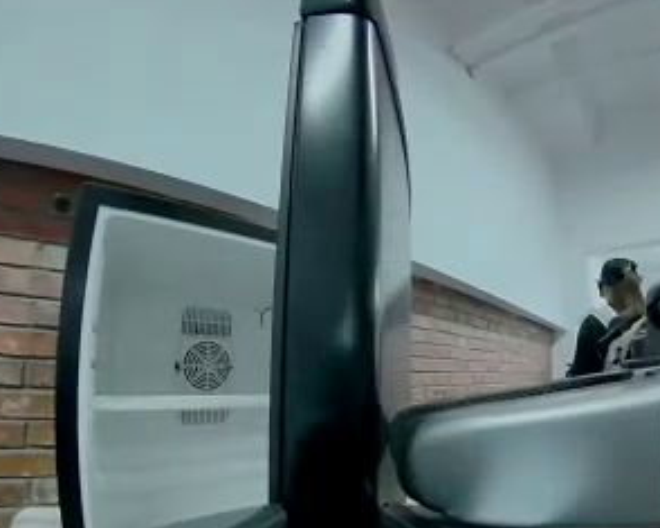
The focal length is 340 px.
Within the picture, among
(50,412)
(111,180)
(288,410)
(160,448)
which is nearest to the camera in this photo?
(288,410)

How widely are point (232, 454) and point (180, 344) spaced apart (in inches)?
8.51

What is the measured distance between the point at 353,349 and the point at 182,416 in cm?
49.2

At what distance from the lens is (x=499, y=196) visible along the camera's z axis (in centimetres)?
182.9

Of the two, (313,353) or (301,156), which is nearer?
(313,353)

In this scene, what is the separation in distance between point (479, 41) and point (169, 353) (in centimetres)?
215.6

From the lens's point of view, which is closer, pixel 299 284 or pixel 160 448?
pixel 299 284

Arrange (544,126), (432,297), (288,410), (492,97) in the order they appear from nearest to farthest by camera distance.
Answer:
(288,410), (432,297), (492,97), (544,126)

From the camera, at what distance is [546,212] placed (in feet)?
8.125

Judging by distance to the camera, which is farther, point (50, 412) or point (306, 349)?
point (50, 412)

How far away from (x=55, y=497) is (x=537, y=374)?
2.767 meters

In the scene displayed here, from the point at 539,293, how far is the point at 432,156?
1.321 meters

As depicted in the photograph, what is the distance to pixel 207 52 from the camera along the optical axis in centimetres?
80.0

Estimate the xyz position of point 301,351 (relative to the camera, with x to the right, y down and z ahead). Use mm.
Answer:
(-9, 27, 102)

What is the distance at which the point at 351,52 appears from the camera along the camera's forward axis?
133 millimetres

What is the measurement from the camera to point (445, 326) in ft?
4.732

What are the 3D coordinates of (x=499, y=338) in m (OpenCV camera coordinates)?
(0.988, 0.402, 1.818)

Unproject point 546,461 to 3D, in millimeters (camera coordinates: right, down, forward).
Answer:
(50, 42, 60)

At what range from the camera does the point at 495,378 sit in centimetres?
170.7

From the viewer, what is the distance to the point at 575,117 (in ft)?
8.055

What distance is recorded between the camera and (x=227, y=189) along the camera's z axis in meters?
0.762

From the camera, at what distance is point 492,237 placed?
65.88 inches

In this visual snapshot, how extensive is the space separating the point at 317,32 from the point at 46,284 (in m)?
0.726
